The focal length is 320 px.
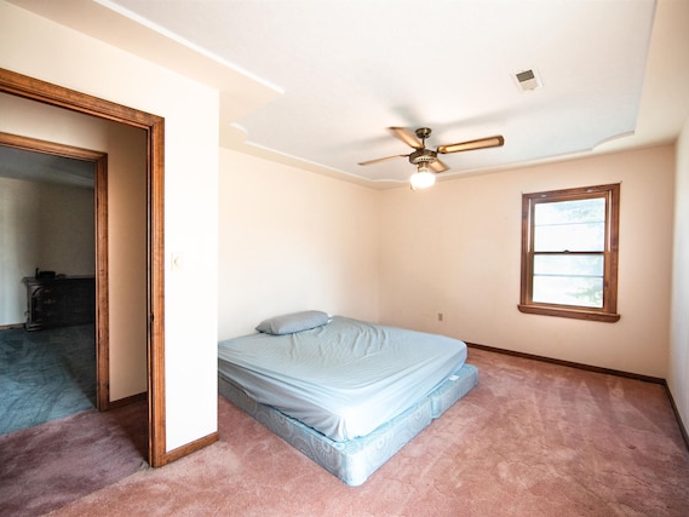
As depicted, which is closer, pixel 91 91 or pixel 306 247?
pixel 91 91

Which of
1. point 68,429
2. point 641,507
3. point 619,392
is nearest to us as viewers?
point 641,507

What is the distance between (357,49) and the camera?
183 centimetres

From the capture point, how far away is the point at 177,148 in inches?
82.1

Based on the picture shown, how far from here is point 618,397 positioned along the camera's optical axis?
9.84ft

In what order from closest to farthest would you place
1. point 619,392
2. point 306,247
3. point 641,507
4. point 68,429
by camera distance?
point 641,507
point 68,429
point 619,392
point 306,247

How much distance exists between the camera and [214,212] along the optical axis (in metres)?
2.28

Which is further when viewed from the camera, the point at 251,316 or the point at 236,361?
the point at 251,316

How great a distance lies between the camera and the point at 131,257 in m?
2.91

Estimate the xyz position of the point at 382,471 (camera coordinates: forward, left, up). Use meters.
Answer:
(2.01, -0.24, -1.34)

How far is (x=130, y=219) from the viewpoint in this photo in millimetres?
2901

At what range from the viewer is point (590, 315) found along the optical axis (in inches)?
145

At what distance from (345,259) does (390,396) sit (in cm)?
309

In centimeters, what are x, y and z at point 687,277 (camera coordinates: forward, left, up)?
(243, -268, -15)

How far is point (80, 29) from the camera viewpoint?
170 centimetres

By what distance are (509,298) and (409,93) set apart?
317cm

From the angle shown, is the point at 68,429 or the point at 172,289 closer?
the point at 172,289

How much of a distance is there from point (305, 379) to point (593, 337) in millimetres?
3480

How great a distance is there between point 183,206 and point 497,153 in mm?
3283

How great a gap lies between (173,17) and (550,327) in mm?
4680

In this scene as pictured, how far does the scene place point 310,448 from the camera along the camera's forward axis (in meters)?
2.12

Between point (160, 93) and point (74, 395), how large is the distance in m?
2.86

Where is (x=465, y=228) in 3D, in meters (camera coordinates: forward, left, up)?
(4.67, -1.79, 0.44)
